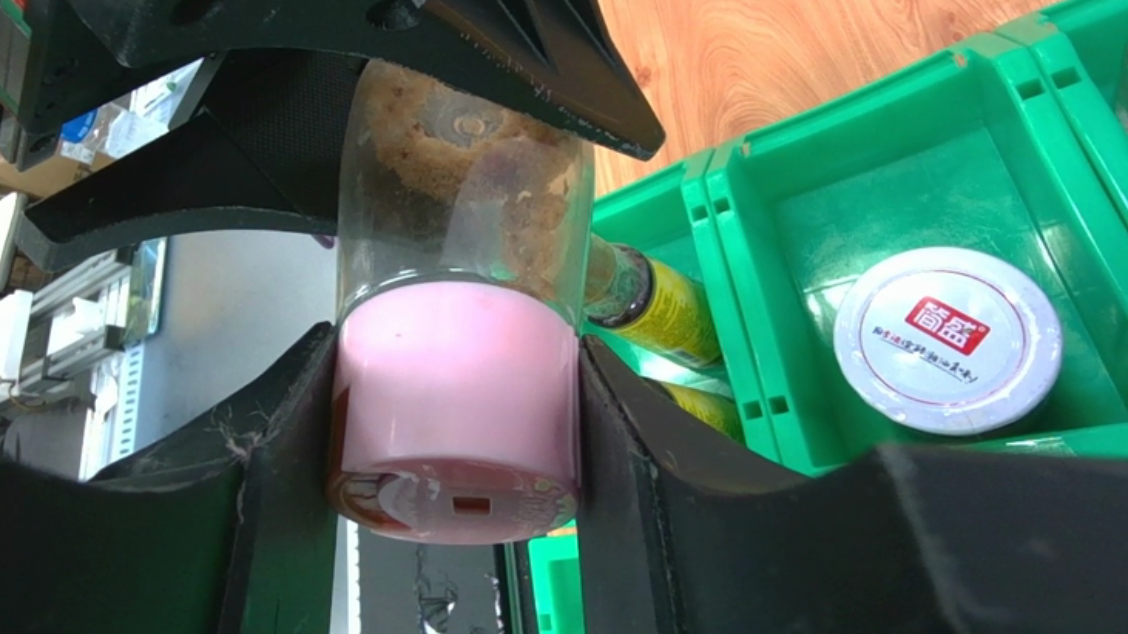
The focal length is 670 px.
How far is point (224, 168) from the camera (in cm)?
16.5
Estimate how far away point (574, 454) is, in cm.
11.2
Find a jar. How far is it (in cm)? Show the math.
Location: (466, 179)
Endpoints: (338, 299), (581, 310)
Apparent size = √((581 - 338)² + (310 - 299)²) = 243 px
True size ≈ 4.7 cm
Distance from the camera = focal length · true size / apparent size = 670 · 4.7 / 243 = 13.0 cm
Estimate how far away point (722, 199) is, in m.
0.29
